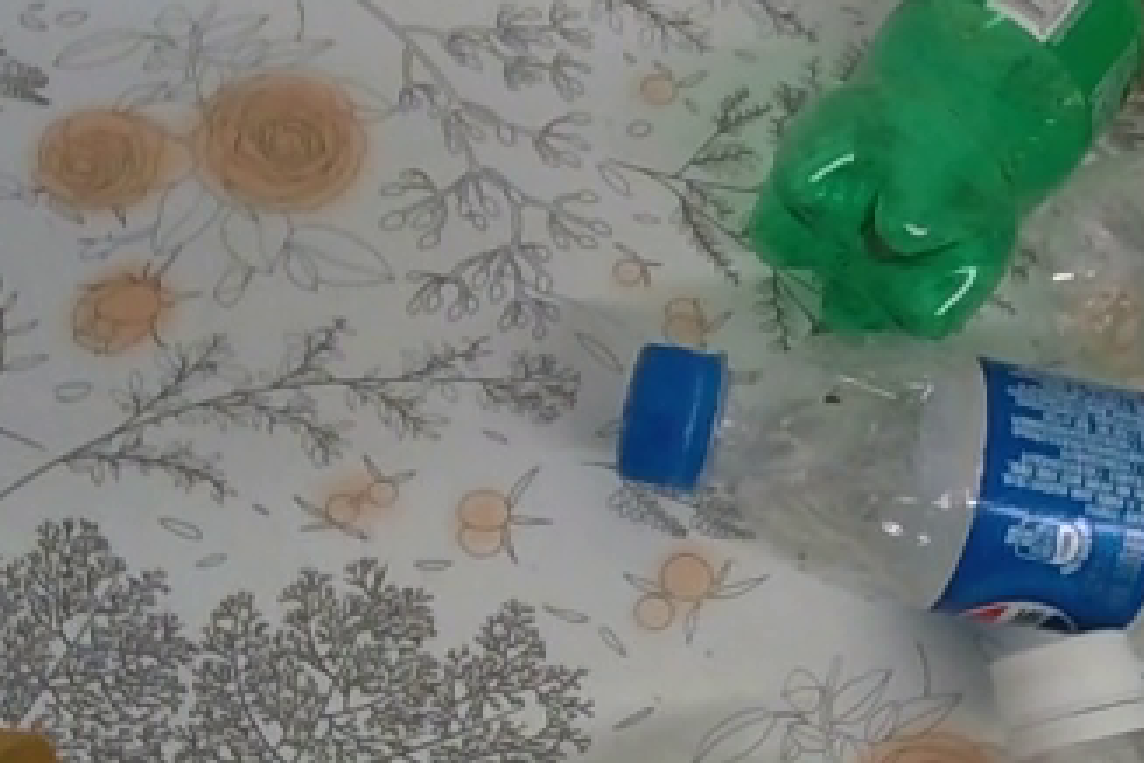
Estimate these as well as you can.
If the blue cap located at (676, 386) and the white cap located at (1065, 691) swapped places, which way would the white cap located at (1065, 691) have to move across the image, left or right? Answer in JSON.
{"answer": "left"}

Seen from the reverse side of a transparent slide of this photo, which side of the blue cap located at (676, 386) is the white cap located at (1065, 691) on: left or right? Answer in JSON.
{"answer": "left"}

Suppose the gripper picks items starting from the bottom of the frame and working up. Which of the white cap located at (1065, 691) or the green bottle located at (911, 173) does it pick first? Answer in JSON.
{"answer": "the white cap"}

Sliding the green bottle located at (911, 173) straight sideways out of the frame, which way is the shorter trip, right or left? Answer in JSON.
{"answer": "right"}

